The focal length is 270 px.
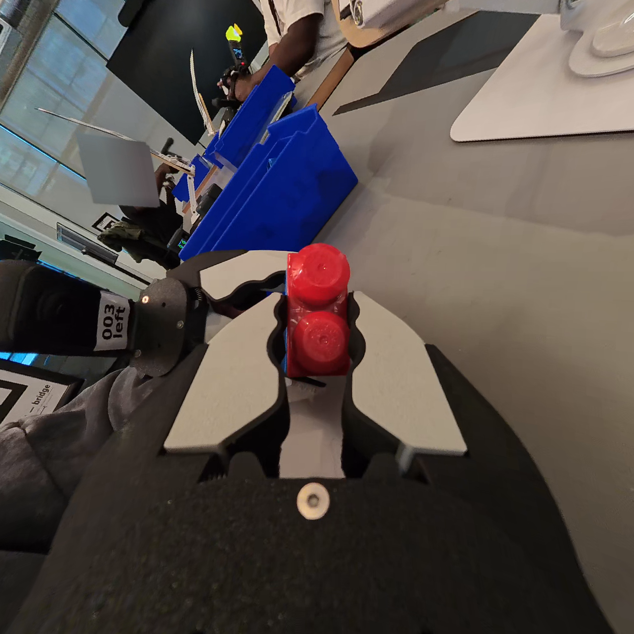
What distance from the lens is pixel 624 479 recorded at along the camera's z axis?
103 mm

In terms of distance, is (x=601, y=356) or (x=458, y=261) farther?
(x=458, y=261)

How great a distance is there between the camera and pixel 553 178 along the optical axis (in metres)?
0.177

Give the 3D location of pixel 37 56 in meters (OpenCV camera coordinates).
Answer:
(-3.485, -3.246, 3.320)

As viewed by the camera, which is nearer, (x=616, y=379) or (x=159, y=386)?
(x=159, y=386)

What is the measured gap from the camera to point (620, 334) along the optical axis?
0.122 meters

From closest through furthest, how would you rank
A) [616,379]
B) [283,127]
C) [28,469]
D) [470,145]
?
[616,379]
[470,145]
[28,469]
[283,127]

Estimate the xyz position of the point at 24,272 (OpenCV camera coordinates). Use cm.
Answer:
(-13.9, -2.1, 12.6)

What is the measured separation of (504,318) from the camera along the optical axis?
158mm

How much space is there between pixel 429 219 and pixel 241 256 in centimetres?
16.8

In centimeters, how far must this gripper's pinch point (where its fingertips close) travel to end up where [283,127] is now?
38.9

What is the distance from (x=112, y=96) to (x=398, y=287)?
549.3 centimetres

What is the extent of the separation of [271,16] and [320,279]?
1413mm

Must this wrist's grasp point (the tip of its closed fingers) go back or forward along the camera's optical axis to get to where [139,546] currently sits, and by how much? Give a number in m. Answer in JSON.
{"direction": "back", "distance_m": 0.100}

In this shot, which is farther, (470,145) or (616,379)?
(470,145)

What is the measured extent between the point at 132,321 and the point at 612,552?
281 mm

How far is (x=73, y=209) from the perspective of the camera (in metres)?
4.131

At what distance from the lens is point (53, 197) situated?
13.068 ft

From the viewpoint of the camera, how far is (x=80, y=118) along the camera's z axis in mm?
3712

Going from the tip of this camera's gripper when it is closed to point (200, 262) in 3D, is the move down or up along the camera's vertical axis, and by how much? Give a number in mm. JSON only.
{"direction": "up", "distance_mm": 31}

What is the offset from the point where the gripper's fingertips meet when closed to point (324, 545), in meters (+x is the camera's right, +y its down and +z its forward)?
(0.002, 0.047, -0.100)

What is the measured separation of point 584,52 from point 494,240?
0.520 feet

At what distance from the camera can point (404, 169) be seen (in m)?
0.302

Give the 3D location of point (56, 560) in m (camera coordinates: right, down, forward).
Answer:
(-0.044, 0.041, 0.045)

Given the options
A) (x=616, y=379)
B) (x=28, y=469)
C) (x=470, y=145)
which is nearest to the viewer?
(x=616, y=379)

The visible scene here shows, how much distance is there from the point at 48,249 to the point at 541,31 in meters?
5.565

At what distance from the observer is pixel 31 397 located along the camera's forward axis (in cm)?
60.5
